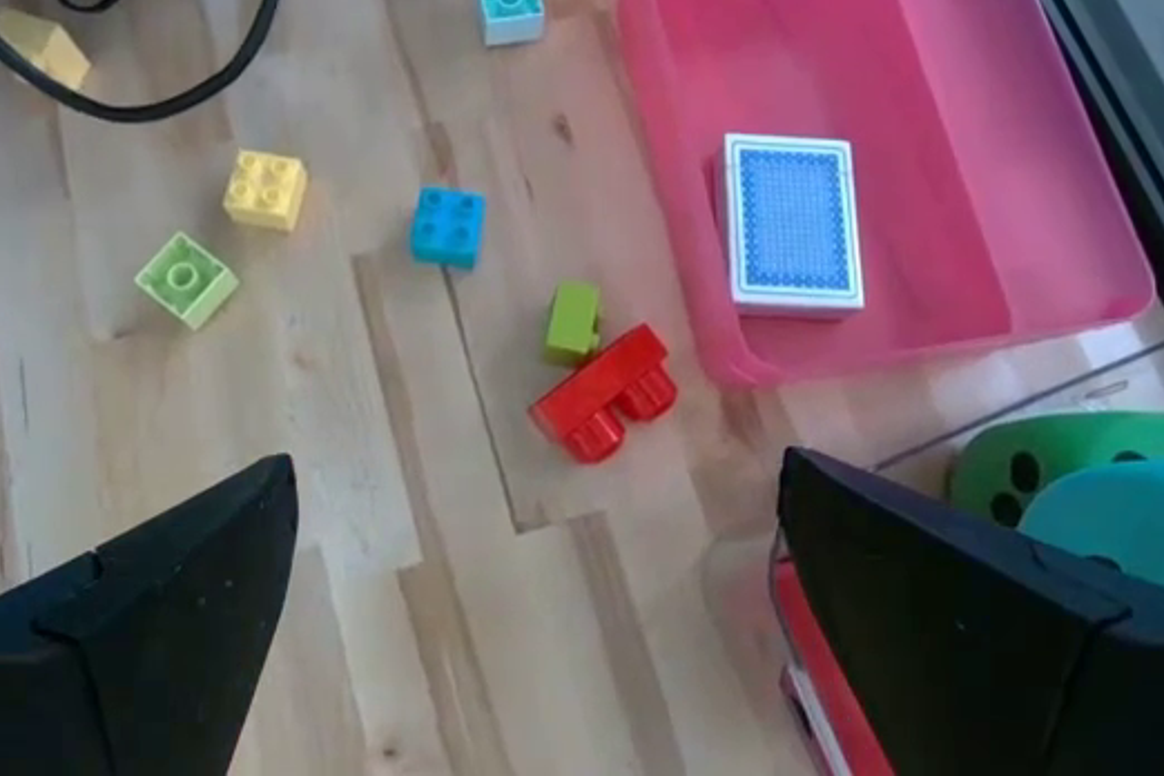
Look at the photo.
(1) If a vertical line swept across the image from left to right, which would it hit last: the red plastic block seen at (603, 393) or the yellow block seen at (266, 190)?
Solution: The red plastic block.
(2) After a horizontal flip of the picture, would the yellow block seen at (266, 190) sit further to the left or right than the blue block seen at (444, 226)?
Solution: Right.
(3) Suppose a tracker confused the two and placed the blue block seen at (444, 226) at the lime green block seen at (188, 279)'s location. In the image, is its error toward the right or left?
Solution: Left.
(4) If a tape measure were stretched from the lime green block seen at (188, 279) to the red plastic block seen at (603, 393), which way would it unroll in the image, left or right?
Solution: Right.
